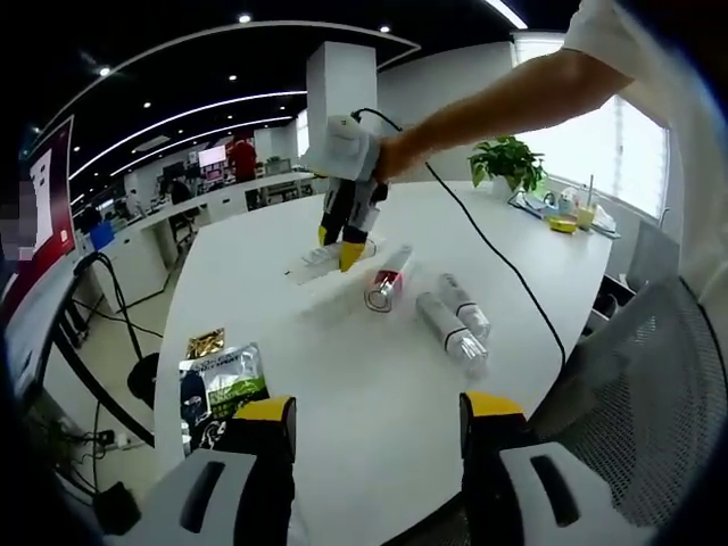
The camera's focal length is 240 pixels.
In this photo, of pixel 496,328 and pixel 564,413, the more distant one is pixel 496,328.
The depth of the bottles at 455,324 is 26.0 cm.
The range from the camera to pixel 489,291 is 36.1 cm.
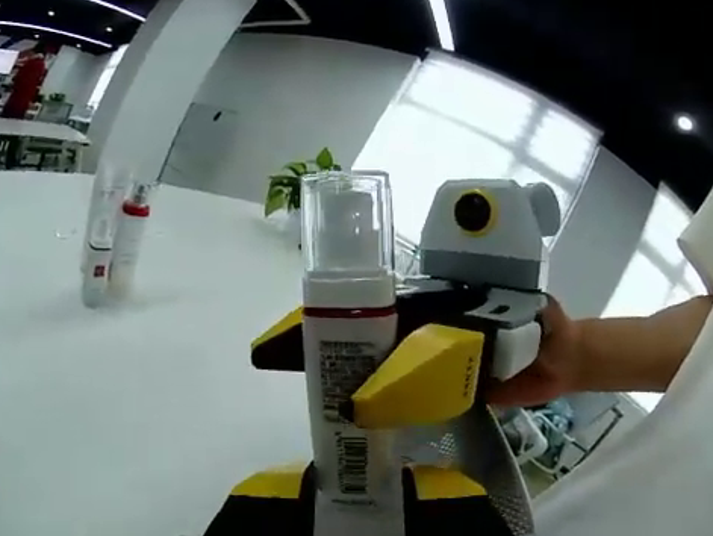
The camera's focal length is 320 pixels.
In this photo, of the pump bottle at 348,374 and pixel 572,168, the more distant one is pixel 572,168.
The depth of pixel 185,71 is 218.1 cm.
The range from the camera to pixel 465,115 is 244.0 cm.
